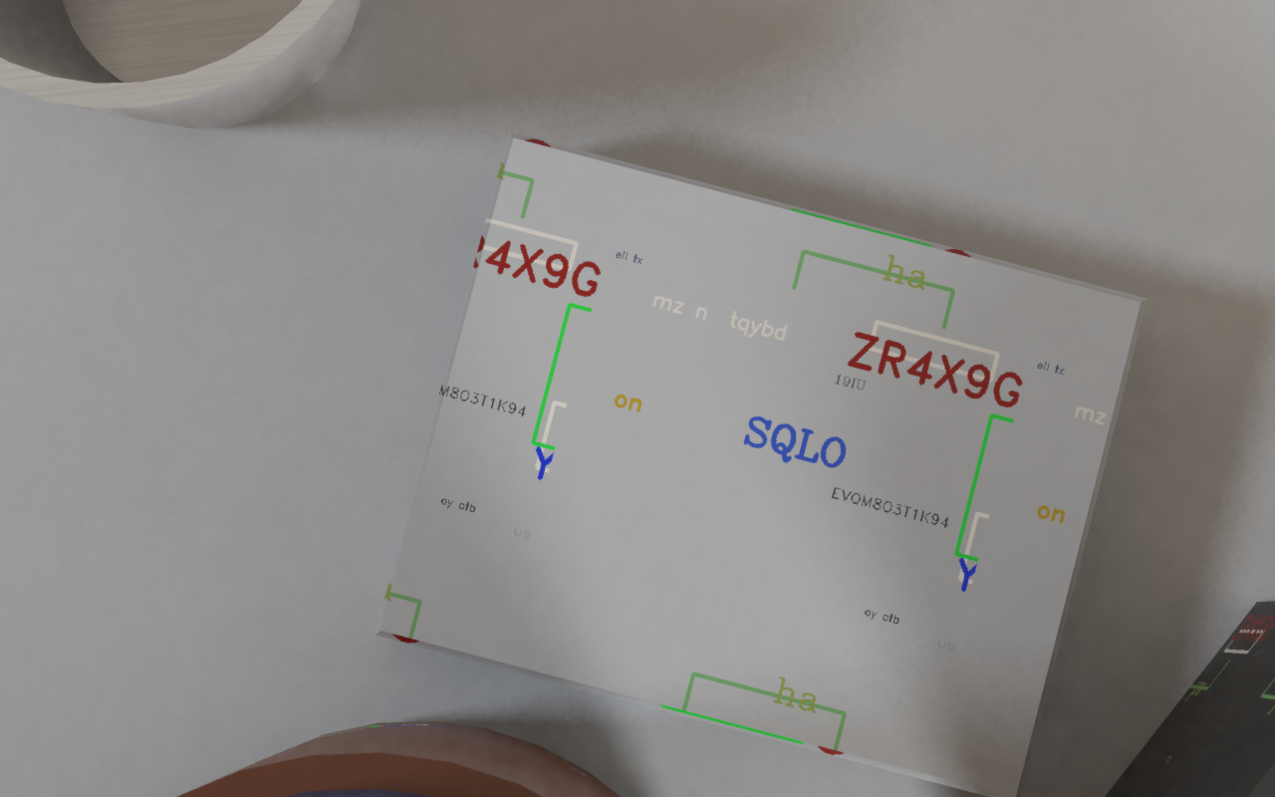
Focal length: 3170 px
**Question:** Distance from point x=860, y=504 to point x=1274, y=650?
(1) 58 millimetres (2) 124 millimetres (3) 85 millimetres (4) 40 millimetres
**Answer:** 1

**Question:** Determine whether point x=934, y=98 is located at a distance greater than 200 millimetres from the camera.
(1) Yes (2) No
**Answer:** 1

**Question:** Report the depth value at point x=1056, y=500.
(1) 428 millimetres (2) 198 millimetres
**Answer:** 1

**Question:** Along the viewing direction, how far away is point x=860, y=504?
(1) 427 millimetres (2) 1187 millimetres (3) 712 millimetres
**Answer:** 1

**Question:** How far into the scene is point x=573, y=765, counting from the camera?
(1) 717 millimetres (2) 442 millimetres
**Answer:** 2

